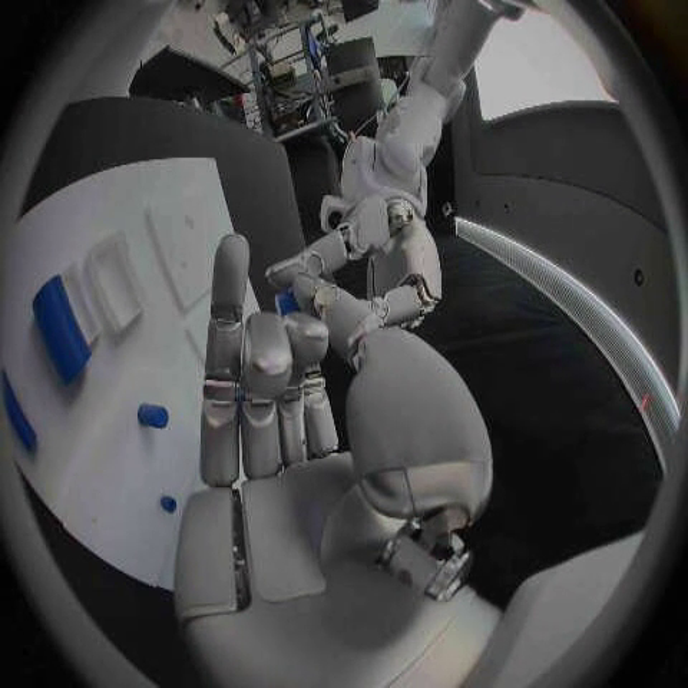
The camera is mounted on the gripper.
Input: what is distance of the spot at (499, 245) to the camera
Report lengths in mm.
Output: ~1585 millimeters
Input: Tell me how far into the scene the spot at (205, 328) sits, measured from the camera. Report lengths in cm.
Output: ~21.9 centimeters
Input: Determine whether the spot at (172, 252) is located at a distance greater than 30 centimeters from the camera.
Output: No
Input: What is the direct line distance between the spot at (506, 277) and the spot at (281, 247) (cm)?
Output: ~196.3 centimeters
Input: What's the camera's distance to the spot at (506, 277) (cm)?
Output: ~138.1 centimeters
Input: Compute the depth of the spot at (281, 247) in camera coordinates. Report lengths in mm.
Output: ~493 millimeters
